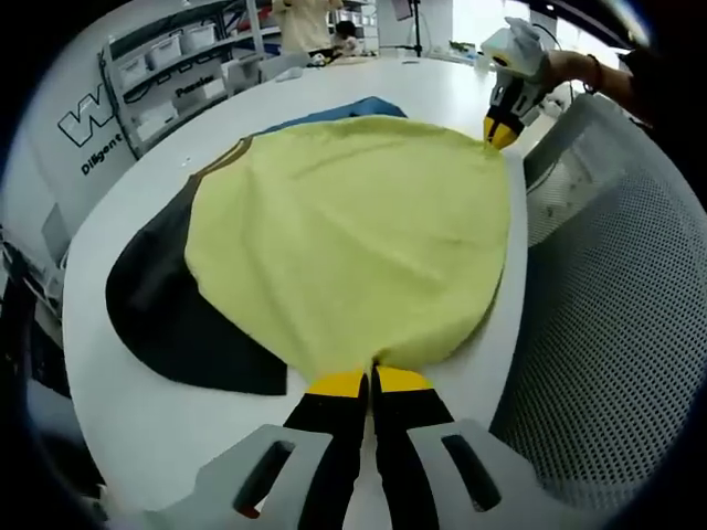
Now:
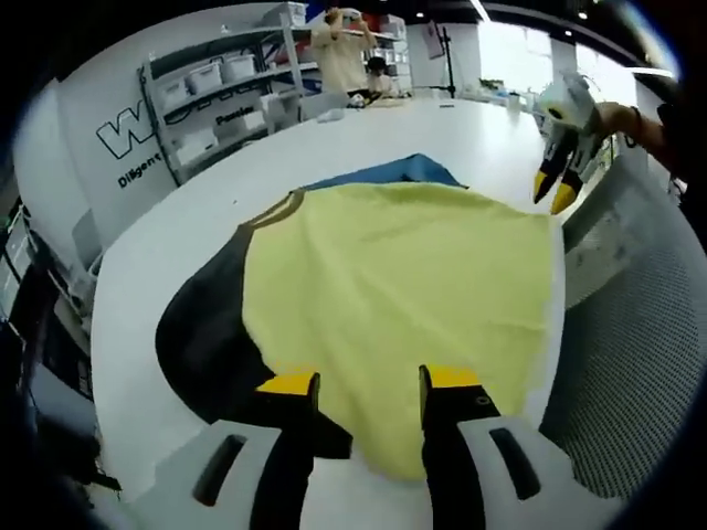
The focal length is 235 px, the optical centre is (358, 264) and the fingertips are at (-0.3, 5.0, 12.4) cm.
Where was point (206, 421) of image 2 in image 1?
[150, 367]
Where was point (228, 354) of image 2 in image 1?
[170, 293]
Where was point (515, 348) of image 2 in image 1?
[472, 262]
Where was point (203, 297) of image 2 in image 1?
[152, 246]
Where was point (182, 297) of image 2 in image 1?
[132, 248]
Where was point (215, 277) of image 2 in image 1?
[164, 226]
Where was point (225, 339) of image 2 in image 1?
[168, 278]
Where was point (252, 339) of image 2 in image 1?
[192, 274]
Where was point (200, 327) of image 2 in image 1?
[147, 273]
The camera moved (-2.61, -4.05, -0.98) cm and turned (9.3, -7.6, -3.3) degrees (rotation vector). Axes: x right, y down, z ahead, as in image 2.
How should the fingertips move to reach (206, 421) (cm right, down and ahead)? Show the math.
Same point in image 1: (150, 367)
Lens distortion: too large to triangulate
Depth ≈ 13.4 cm
Right of the camera ≈ -13.0 cm
Down from the camera ≈ 13.3 cm
From the fingertips = (right, down, depth) - fingertips = (-13.0, 13.3, 13.4) - (-0.3, 5.0, 12.4) = (-12.7, 8.3, 1.0) cm
Would the fingertips close on that exact spot? no
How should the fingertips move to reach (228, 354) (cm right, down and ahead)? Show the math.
Same point in image 1: (170, 293)
Lens distortion: too large to triangulate
Depth ≈ 18.4 cm
Right of the camera ≈ -12.3 cm
Down from the camera ≈ 8.5 cm
From the fingertips = (right, down, depth) - fingertips = (-12.3, 8.5, 18.4) - (-0.3, 5.0, 12.4) = (-12.0, 3.5, 6.0) cm
Would the fingertips close on that exact spot? no
